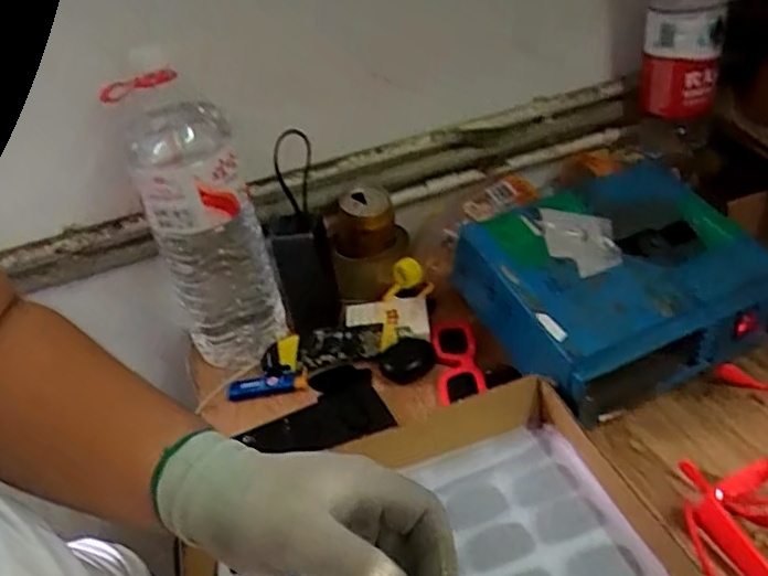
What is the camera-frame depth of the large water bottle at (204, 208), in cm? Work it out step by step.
Edge pixels: (140, 47), (258, 361)
Real size across the view: about 32.8 cm
Apparent size = sqrt((258 - 140)^2 + (361 - 47)^2) = 335 px
Focal length: about 660 px
Depth = focal length * real size / apparent size = 660 * 32.8 / 335 = 64.6 cm
